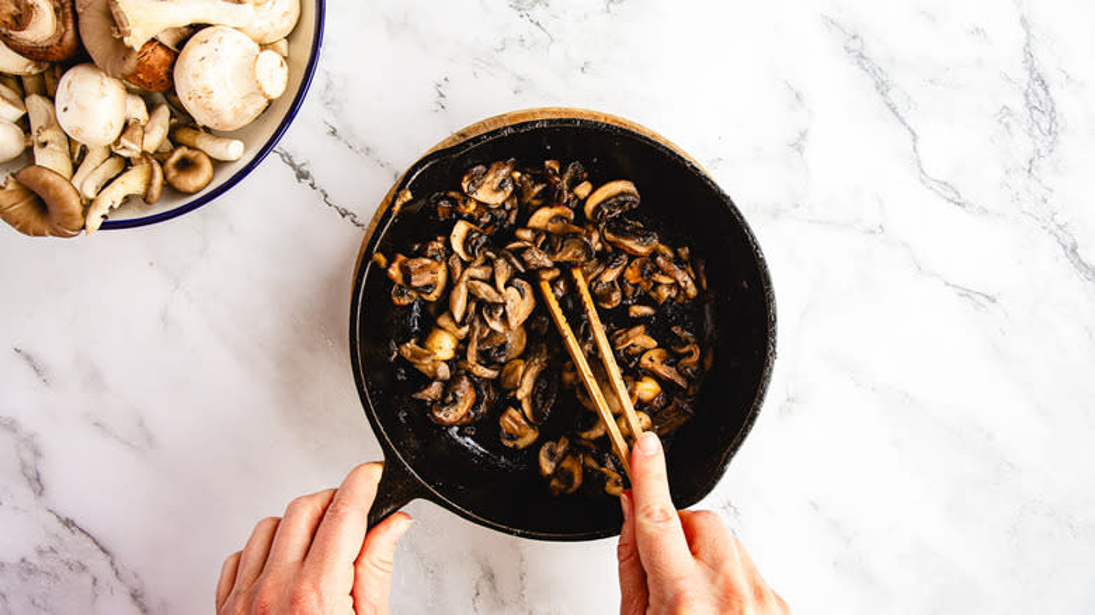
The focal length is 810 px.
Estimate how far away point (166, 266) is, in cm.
44.3
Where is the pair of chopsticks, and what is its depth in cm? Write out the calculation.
Location: (604, 360)
Edge pixels: (570, 270), (629, 478)
Apparent size = sqrt((629 - 570)**2 + (478 - 270)**2) = 216 px
Real size ~ 10.8 cm
Depth = focal length * real size / apparent size = 810 * 10.8 / 216 = 40.5 cm
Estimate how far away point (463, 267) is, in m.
0.413
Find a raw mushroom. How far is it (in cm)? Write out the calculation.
Location: (228, 77)
Edge pixels: (174, 73), (287, 82)
Apparent size = sqrt((287 - 174)**2 + (82 - 73)**2) = 113 px
Real size ~ 5.0 cm
Depth = focal length * real size / apparent size = 810 * 5.0 / 113 = 35.8 cm
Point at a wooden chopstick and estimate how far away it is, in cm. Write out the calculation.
Location: (587, 375)
Edge pixels: (541, 280), (629, 479)
Apparent size = sqrt((629 - 541)**2 + (479 - 280)**2) = 218 px
Real size ~ 10.9 cm
Depth = focal length * real size / apparent size = 810 * 10.9 / 218 = 40.5 cm
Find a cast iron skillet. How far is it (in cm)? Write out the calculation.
Location: (674, 215)
Edge pixels: (371, 510), (720, 190)
Apparent size = sqrt((720 - 371)**2 + (510 - 190)**2) = 473 px
Real size ~ 23.9 cm
Depth = focal length * real size / apparent size = 810 * 23.9 / 473 = 40.9 cm
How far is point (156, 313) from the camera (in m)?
0.447
